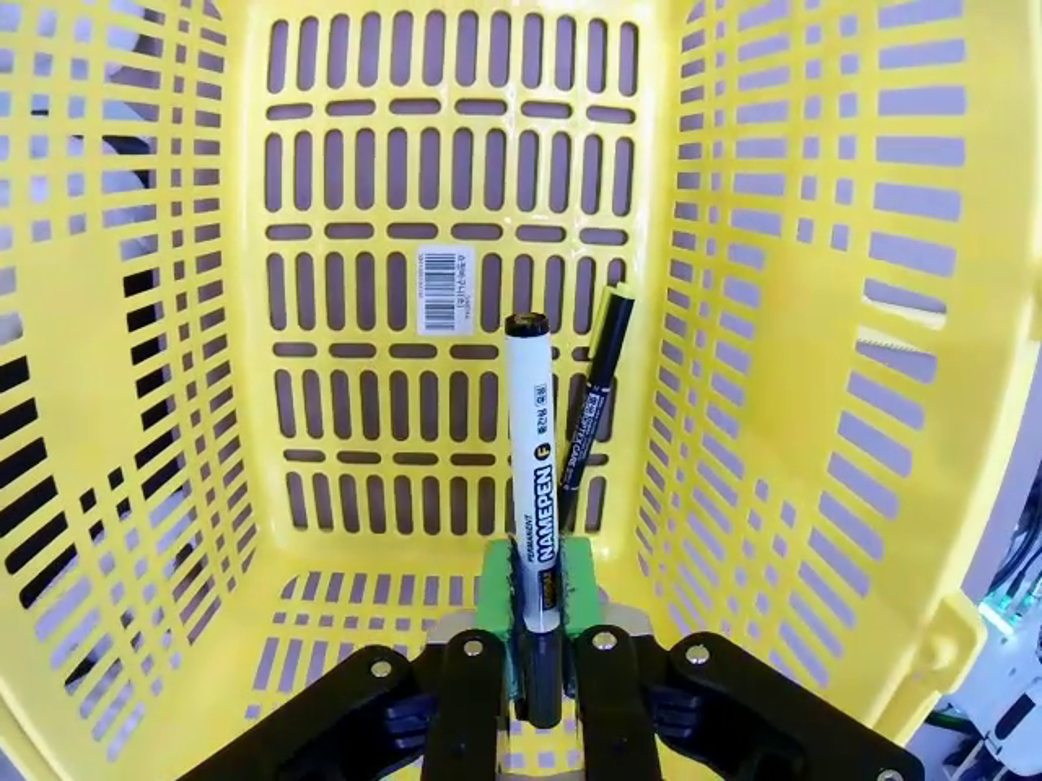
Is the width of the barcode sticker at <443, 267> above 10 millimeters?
Yes
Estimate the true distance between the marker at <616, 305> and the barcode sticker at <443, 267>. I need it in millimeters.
78 millimeters
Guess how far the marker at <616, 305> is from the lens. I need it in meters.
0.256 meters
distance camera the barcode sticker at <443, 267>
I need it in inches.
9.8 inches
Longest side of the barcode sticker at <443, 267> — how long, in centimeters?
4.0 centimeters
